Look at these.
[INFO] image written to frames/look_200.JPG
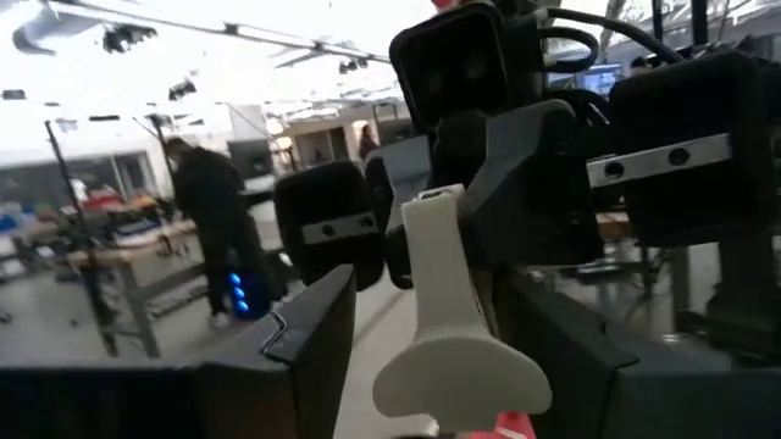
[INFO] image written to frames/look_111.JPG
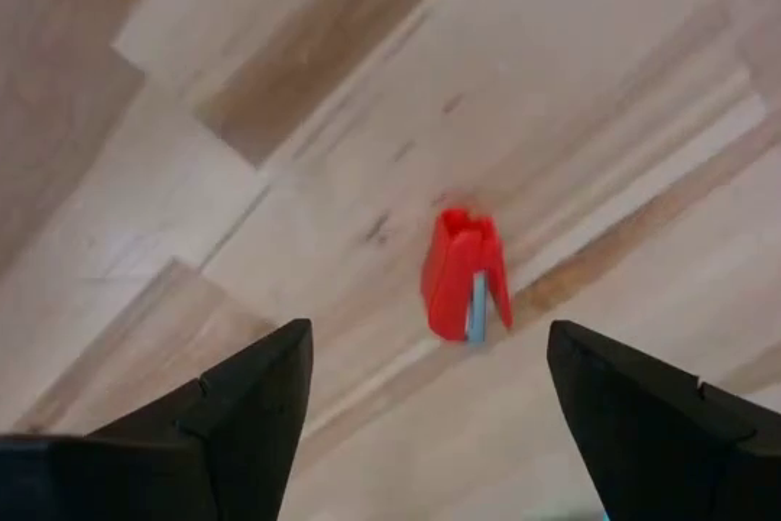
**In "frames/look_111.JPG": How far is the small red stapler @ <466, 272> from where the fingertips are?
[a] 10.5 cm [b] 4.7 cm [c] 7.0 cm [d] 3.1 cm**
[d] 3.1 cm

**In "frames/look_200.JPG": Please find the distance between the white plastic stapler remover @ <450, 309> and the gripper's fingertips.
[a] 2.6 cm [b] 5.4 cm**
[a] 2.6 cm

